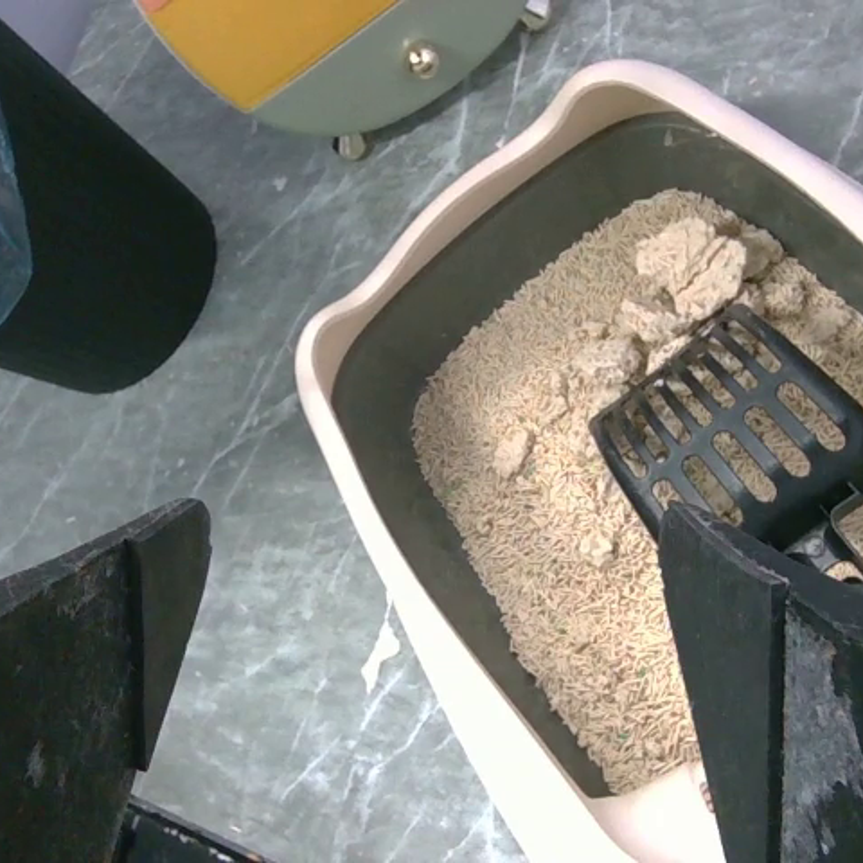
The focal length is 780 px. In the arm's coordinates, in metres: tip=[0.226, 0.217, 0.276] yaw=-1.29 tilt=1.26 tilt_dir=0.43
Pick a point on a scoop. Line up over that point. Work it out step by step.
Scoop: at (748, 432)
Spot straight below the gripper: (687, 643)
Error right in the picture ≈ 0.047 m
Error up in the picture ≈ 0.073 m
Picture right, in the arm's axes = (cos(yaw), sin(yaw)) = (cos(-1.29), sin(-1.29)) = (0.277, -0.961)
Picture up, in the arm's axes = (-sin(yaw), cos(yaw)) = (0.961, 0.277)
Move = error right × picture right + error up × picture up = 0.047 × (0.277, -0.961) + 0.073 × (0.961, 0.277) = (0.083, -0.025) m
Goal = tip + move = (0.226, 0.217) + (0.083, -0.025) = (0.309, 0.192) m
Distance to move = √(0.083² + (-0.025)²) = 0.087 m
Lined up before the move (within 0.02 m)? 0.087 ≥ 0.02, so no
